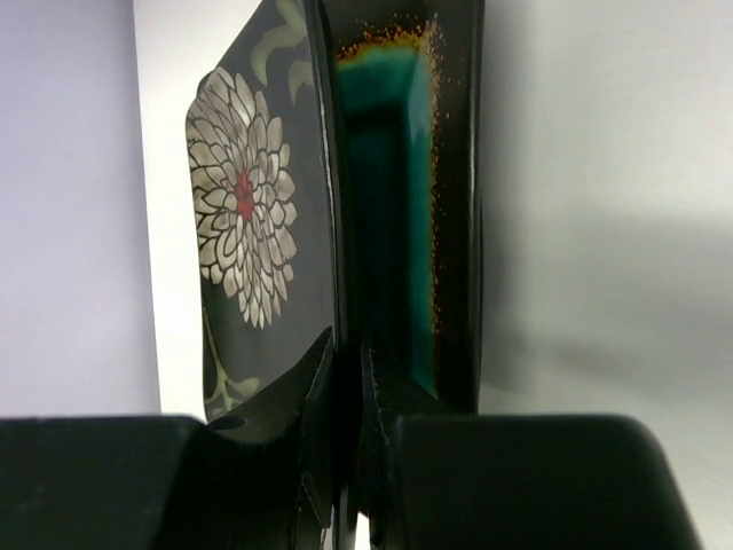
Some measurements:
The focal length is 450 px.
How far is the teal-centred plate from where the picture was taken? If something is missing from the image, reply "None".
Approximately 0.16 metres

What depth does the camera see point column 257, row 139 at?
Approximately 0.19 metres

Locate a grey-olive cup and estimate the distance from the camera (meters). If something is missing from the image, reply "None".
None

